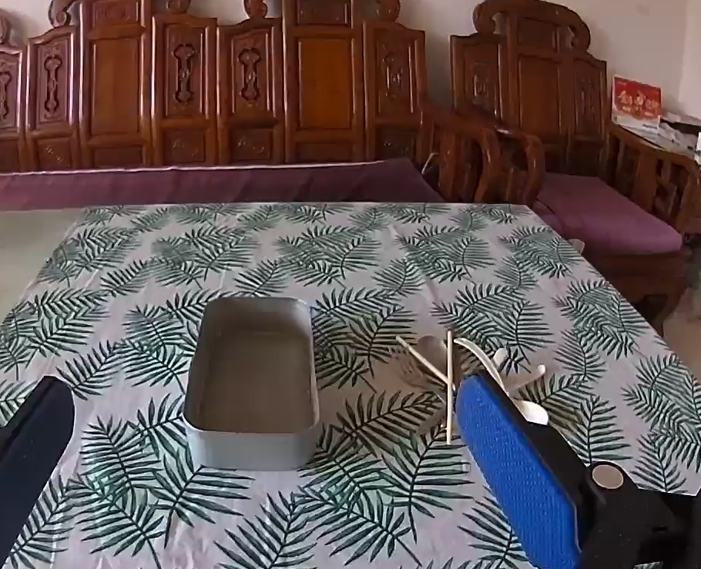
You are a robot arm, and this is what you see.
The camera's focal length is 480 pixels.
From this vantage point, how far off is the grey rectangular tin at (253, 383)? About 50 centimeters
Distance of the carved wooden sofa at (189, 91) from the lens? About 140 centimeters
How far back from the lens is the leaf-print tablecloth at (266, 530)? About 36 centimeters
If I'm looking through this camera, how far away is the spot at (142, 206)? About 88 centimeters
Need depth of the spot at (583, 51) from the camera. About 155 centimeters
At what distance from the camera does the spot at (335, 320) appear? About 62 centimeters
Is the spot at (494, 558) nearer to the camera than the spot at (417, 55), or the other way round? The spot at (494, 558)
